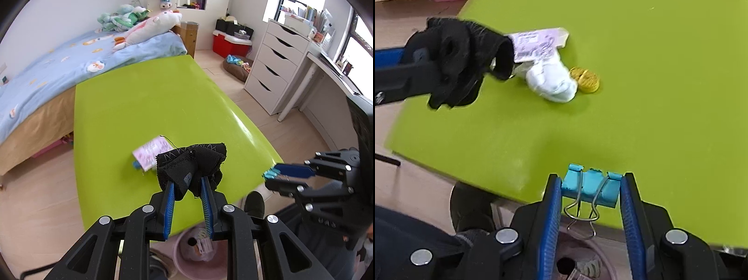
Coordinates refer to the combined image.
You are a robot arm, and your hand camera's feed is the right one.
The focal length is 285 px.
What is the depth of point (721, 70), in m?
0.272
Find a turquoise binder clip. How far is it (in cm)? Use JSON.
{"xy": [589, 186], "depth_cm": 12.0}
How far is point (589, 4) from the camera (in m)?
0.341
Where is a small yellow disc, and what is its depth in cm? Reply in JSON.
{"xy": [585, 81], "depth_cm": 27.1}
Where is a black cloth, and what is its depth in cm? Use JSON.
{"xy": [459, 54], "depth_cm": 13.1}
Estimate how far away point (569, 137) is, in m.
0.260
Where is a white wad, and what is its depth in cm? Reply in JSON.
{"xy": [552, 82], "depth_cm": 24.1}
